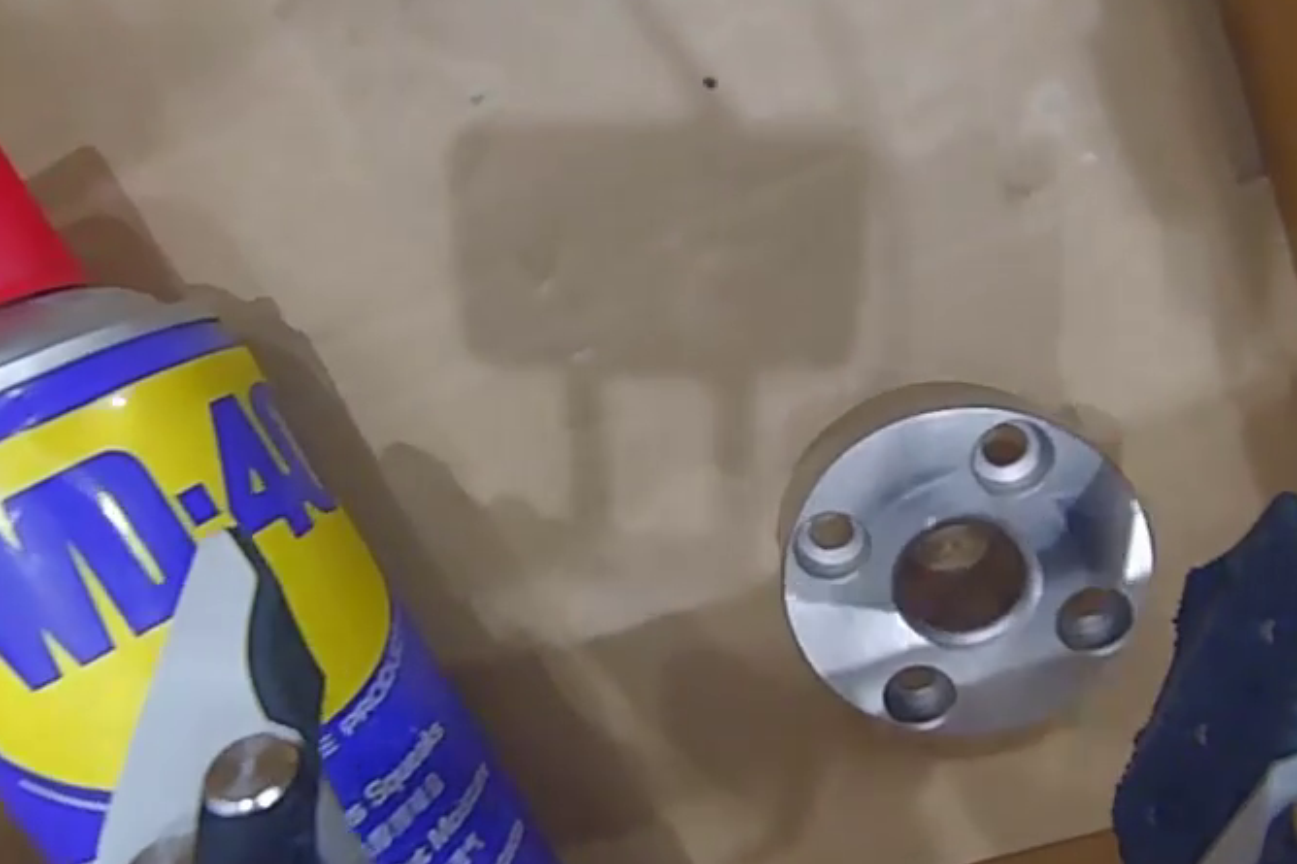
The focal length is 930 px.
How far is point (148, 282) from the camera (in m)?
0.163
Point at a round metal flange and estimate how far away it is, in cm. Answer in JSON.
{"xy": [969, 579], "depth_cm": 14.9}
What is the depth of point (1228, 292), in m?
0.147
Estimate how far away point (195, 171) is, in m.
0.155
